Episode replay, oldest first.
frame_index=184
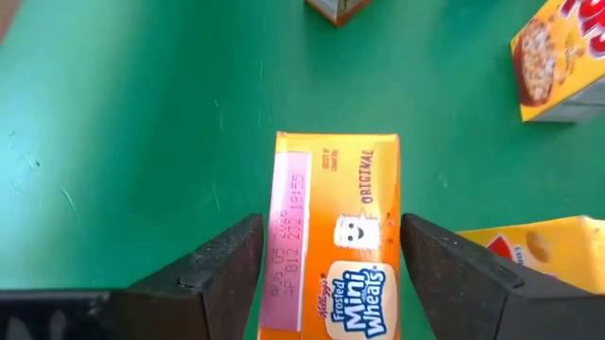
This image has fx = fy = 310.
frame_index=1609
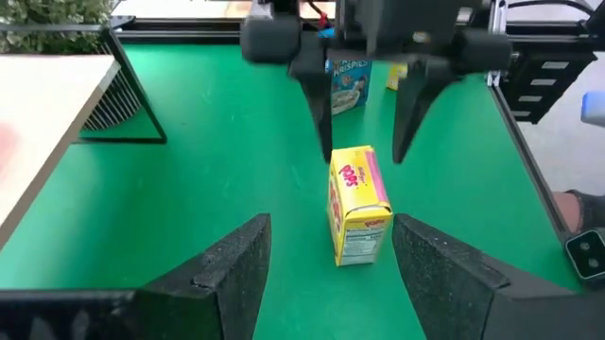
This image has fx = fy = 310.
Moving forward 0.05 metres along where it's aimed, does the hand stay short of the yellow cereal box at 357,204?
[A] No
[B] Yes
[B] Yes
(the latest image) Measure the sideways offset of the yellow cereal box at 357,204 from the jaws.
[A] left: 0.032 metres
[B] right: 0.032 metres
[B] right: 0.032 metres
